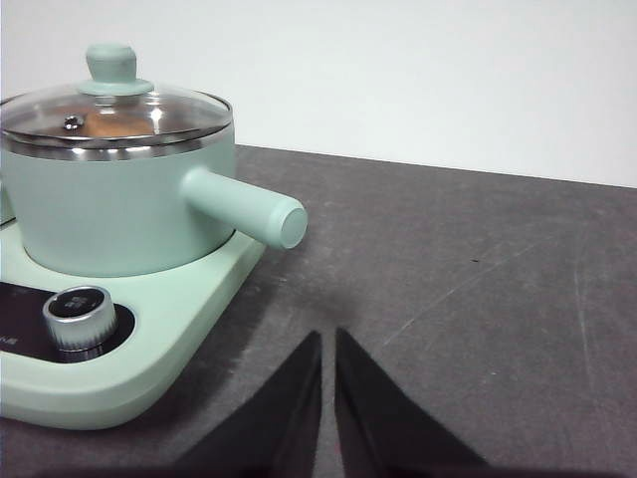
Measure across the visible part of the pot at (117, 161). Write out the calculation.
Real span ≈ 15.0 cm
Edge pixels: (127, 46), (166, 268)
Span in pixels = √((166 − 127)² + (268 − 46)²) = 225 px
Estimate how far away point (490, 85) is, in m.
0.658
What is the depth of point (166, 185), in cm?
28.1
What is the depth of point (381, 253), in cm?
46.2
